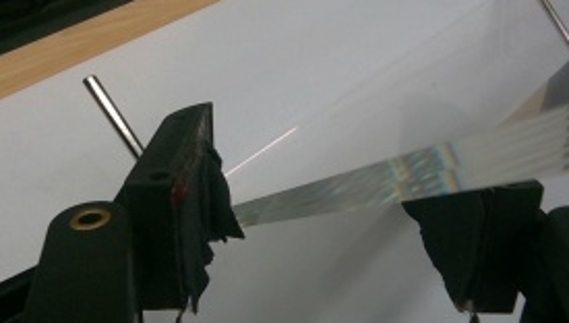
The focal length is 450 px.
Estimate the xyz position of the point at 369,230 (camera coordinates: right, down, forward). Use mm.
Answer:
(35, 28, 188)

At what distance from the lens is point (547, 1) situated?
0.315 m

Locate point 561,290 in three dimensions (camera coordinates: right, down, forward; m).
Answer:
(0.039, 0.018, 0.066)

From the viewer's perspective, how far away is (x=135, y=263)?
6.6 cm

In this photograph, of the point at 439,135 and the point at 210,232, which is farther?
the point at 439,135

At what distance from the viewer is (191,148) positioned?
88 mm

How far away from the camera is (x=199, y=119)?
10.1cm

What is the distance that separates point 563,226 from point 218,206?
0.064 m

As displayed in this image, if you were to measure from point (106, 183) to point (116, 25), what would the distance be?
19.5 centimetres

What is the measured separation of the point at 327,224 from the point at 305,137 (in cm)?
5.4

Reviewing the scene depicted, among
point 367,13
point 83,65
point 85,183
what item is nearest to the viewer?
point 85,183

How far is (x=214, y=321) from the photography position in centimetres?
16.3

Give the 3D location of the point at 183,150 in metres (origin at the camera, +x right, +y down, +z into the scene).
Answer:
(-0.019, -0.002, 0.085)

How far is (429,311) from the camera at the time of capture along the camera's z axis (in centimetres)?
16.5

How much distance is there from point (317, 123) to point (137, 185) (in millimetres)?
169

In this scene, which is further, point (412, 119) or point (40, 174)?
point (412, 119)

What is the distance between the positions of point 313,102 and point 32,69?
0.213 metres

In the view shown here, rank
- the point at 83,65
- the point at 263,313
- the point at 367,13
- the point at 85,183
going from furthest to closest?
the point at 367,13 > the point at 83,65 > the point at 85,183 > the point at 263,313

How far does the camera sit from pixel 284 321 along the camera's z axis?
0.163 m

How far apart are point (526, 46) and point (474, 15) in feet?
0.152

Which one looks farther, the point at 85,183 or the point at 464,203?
the point at 85,183

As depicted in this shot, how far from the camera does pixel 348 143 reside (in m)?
0.223

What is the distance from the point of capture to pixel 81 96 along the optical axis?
256 mm
